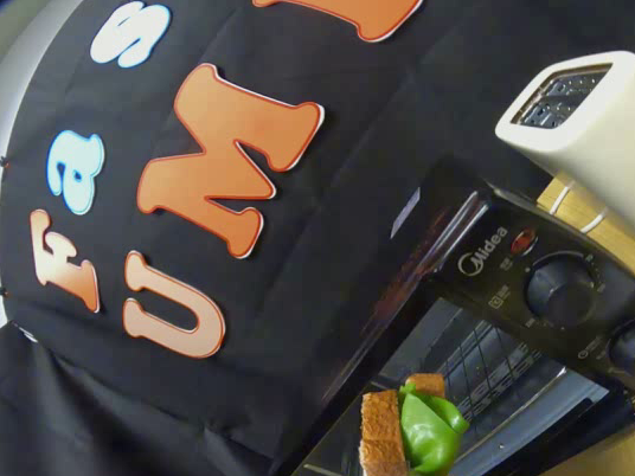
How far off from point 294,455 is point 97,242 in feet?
2.631

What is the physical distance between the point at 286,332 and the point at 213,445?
0.491 meters

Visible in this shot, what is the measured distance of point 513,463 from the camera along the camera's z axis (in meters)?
0.218

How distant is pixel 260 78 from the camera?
610 millimetres

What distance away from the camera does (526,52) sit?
0.482m

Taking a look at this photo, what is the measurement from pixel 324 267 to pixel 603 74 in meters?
0.570

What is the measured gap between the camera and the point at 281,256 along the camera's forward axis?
716 mm

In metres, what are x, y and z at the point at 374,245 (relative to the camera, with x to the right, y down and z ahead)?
(0.097, 0.014, 0.660)

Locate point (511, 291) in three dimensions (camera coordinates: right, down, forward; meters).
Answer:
(0.089, 0.026, 0.162)

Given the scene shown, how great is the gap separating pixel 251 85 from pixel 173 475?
1043 mm

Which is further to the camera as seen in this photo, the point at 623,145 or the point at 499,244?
the point at 623,145

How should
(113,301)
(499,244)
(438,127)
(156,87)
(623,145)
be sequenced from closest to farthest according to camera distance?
(499,244) < (623,145) < (438,127) < (156,87) < (113,301)

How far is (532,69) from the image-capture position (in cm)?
48.8

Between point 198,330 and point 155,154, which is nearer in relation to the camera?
point 155,154

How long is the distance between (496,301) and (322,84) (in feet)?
1.770

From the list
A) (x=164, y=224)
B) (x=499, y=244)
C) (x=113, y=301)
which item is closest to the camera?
(x=499, y=244)

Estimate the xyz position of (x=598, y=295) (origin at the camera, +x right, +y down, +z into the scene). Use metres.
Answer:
(0.132, 0.025, 0.148)

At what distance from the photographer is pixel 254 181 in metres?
0.677

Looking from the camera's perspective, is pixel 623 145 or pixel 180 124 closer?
pixel 623 145

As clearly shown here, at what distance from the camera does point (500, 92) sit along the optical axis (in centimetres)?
51.8

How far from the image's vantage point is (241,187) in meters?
0.687

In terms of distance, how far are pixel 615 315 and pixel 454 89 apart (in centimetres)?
50.1

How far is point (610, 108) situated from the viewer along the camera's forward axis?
0.179 m
